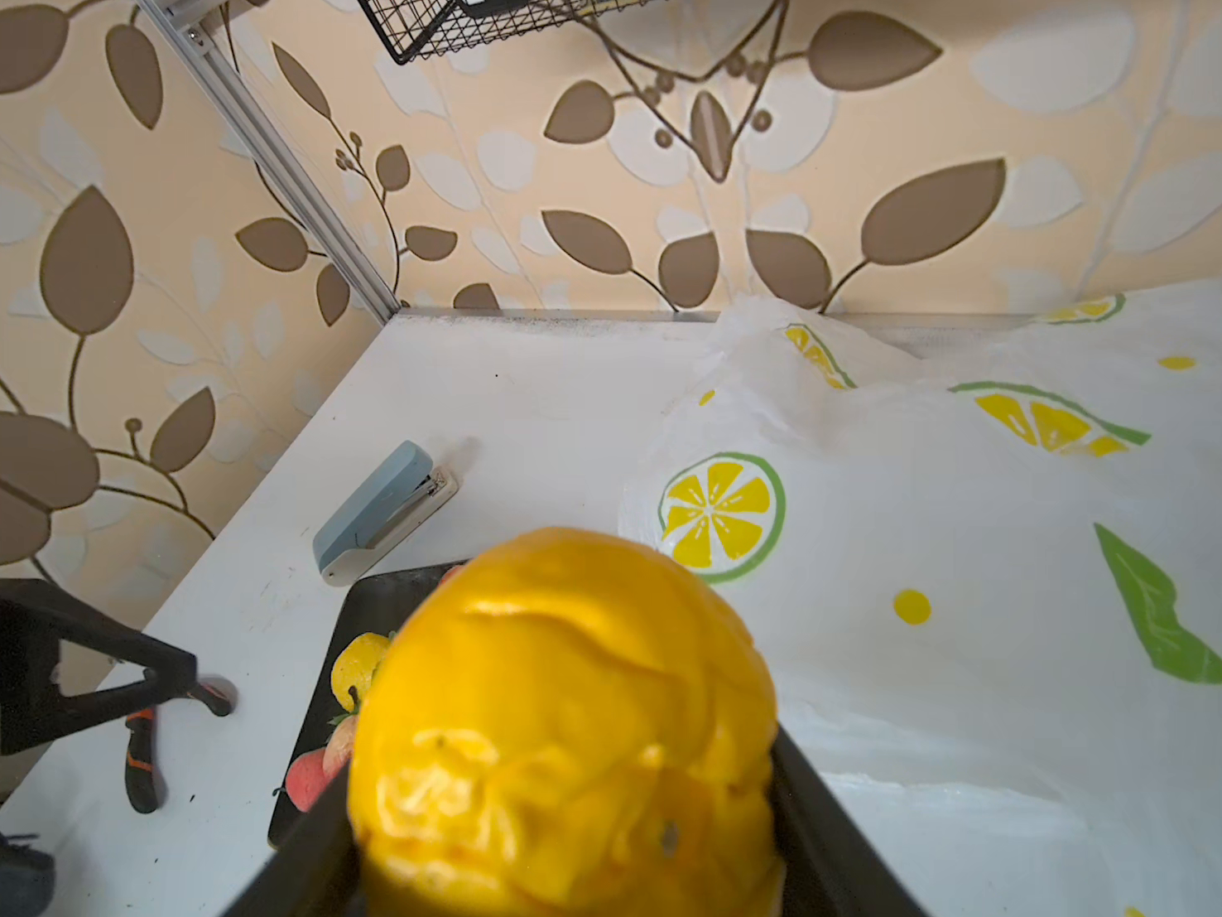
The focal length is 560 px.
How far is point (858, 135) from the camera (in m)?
0.436
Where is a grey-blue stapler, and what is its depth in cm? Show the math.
Location: (384, 510)
Endpoints: (354, 492), (400, 541)
Size in the image = √((400 - 354)² + (541 - 492)²) = 67 px
Physical size ≈ 6.6 cm
Distance = focal length · physical size / size in the image = 560 · 6.6 / 67 = 55.2 cm
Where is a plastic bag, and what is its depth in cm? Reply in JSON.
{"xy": [1010, 547], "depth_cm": 21.1}
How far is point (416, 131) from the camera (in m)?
0.633
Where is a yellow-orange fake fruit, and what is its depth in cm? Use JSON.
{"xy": [565, 717], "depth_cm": 6.4}
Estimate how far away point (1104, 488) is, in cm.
22.0
